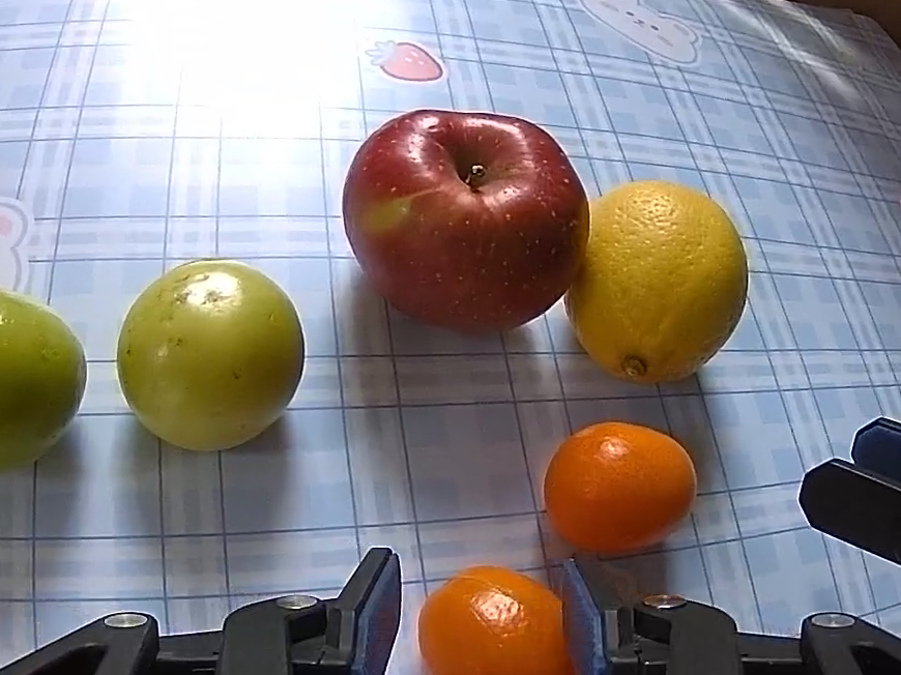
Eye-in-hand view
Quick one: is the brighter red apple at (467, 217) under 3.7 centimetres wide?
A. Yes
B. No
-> B
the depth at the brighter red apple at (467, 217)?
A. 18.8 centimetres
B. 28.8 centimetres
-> A
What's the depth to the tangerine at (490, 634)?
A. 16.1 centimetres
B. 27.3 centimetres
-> A
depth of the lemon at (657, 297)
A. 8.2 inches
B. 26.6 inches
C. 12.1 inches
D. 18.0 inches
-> A
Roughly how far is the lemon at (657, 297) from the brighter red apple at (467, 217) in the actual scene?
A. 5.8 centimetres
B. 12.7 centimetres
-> A
